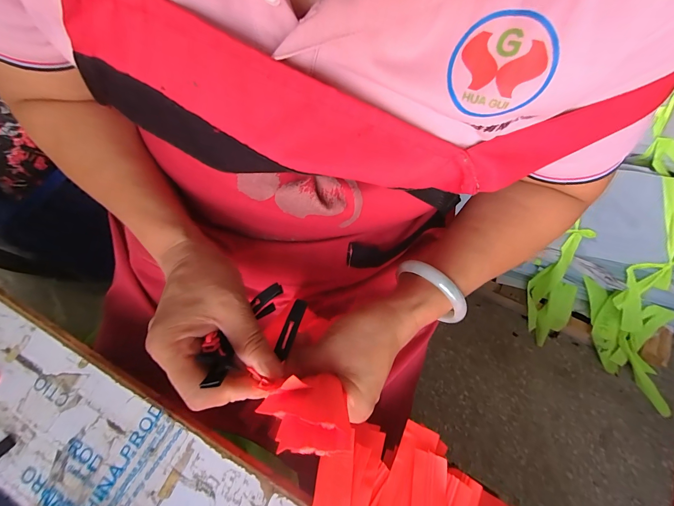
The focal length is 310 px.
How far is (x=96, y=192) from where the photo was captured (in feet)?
0.87

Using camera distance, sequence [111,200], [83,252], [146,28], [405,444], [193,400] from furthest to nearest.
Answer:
[83,252]
[405,444]
[111,200]
[193,400]
[146,28]

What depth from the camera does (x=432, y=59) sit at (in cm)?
15.4

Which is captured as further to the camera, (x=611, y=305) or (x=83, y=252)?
(x=611, y=305)

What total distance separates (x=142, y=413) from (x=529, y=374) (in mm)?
1089

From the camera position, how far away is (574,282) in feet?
2.90

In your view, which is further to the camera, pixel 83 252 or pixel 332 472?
pixel 83 252

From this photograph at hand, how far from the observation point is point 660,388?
0.93 m

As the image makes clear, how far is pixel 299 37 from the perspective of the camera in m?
0.14

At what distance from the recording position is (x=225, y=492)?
0.28 metres

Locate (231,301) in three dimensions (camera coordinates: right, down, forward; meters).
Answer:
(-0.075, 0.034, 0.215)

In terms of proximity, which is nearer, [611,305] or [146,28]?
[146,28]

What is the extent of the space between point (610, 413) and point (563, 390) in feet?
0.43

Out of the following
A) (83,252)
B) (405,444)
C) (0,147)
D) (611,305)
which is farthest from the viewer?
(611,305)

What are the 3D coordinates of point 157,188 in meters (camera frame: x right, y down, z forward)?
(-0.156, -0.056, 0.265)

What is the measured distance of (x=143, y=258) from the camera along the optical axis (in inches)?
15.03

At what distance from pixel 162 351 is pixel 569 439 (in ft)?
3.93

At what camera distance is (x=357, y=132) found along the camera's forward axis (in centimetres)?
17.7

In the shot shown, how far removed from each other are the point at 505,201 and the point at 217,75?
24.0 centimetres

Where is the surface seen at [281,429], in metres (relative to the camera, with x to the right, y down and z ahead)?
(-0.031, 0.099, 0.171)

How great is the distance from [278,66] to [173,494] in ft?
1.17

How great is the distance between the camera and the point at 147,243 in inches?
9.89

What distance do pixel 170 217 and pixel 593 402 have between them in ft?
4.13
